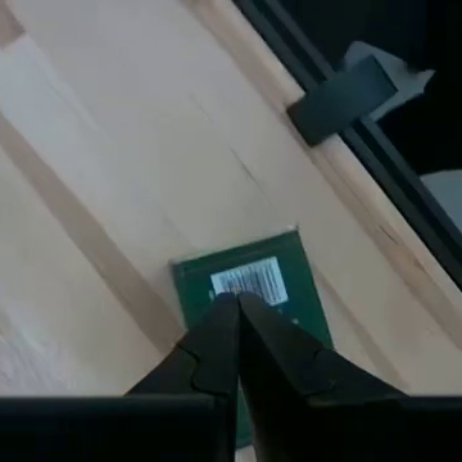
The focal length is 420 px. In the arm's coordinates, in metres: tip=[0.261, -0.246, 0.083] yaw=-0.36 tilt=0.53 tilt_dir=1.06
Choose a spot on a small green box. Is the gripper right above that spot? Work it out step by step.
Small green box: at (261, 267)
Going straight down, the gripper lands at: (208, 307)
Gap right in the picture ≈ 0.018 m
Gap up in the picture ≈ 0.017 m
Picture right, in the arm's axes = (cos(yaw), sin(yaw)) = (cos(-0.36), sin(-0.36)) = (0.936, -0.352)
Picture up, in the arm's axes = (-sin(yaw), cos(yaw)) = (0.352, 0.936)
Move = gap right × picture right + gap up × picture up = 0.018 × (0.936, -0.352) + 0.017 × (0.352, 0.936) = (0.023, 0.010) m
New position = tip + move = (0.261, -0.246) + (0.023, 0.010) = (0.284, -0.236) m
Distance to move = √(0.023² + 0.010²) = 0.025 m
Lined up (within 0.02 m)? 0.025 ≥ 0.02, so no
